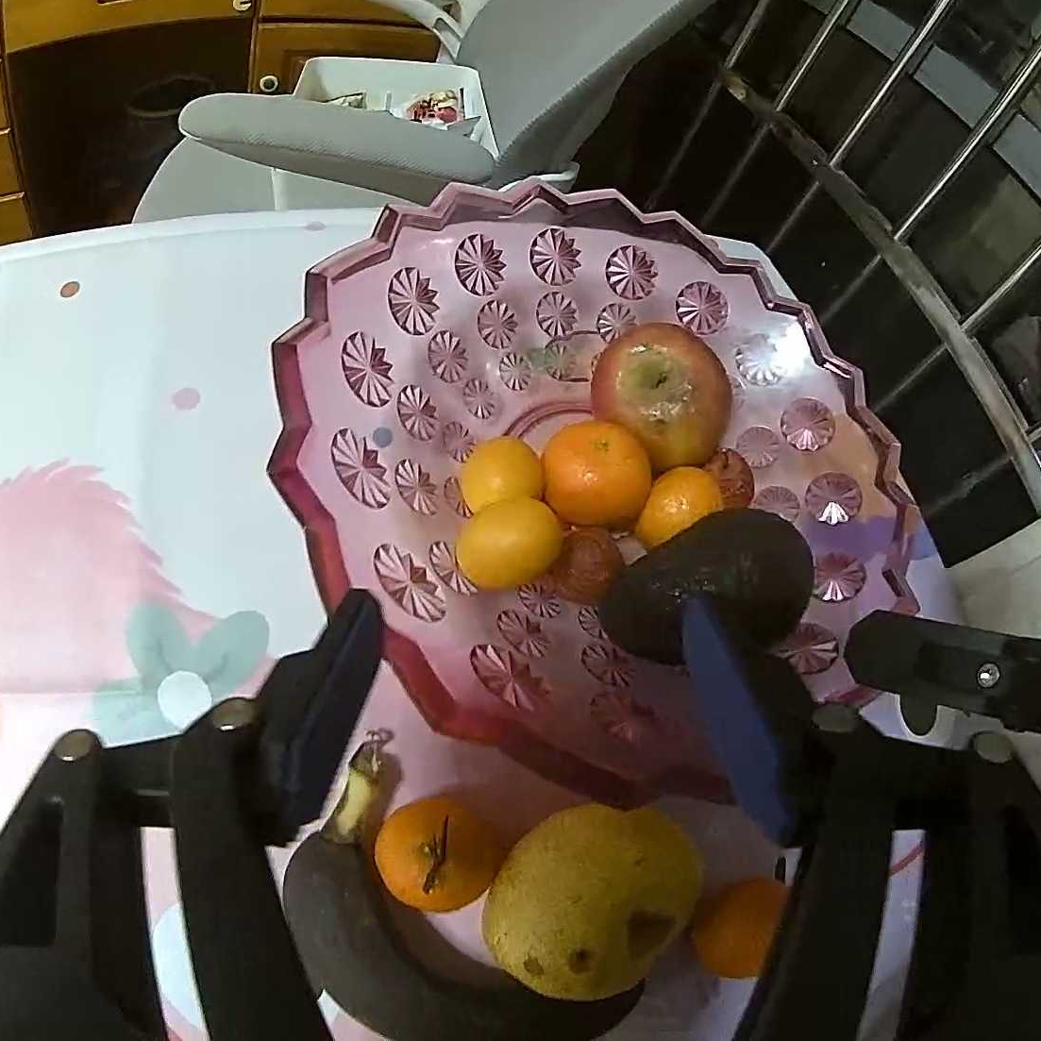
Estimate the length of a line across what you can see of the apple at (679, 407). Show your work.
True size: about 6.5 cm
Edge pixels: (611, 342), (720, 446)
Size in pixels = sqrt((720 - 611)^2 + (446 - 342)^2) = 151 px
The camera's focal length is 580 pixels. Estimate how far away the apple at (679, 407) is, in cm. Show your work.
Distance from the camera = focal length * true size / size in pixels = 580 * 6.5 / 151 = 25.0 cm
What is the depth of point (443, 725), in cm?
12.8
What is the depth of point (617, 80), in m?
0.40
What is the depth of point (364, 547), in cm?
16.1
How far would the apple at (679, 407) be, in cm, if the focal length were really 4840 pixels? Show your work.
Distance from the camera = focal length * true size / size in pixels = 4840 * 6.5 / 151 = 208.3 cm
